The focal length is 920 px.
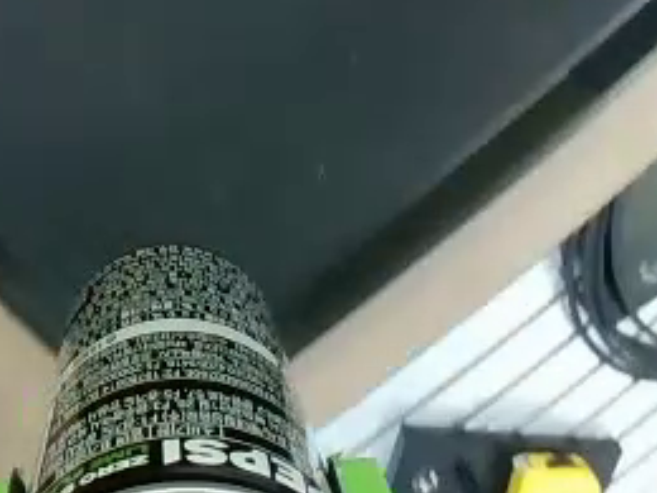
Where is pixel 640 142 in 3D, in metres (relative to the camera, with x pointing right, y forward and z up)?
(0.116, 0.326, 0.037)

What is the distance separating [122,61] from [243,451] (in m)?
0.189

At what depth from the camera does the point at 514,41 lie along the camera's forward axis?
0.991 ft

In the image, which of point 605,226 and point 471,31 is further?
point 605,226

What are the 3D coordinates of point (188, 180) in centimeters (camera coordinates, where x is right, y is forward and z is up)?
(-4.6, 29.8, 2.2)

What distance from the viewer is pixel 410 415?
53.4 centimetres

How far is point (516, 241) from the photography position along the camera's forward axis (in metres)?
0.331

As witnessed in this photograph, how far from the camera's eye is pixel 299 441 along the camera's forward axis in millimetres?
133

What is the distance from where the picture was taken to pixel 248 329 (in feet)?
0.531

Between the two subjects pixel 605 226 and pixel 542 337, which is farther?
pixel 542 337

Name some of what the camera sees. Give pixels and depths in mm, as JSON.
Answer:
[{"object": "can", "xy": [170, 428], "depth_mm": 121}]

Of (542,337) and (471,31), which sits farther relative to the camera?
(542,337)

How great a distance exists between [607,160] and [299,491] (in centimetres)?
24.3

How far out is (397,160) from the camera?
310mm

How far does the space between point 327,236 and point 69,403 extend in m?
0.182

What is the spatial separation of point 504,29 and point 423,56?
30 mm

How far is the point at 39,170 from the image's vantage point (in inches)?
11.29

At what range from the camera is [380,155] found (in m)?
0.308
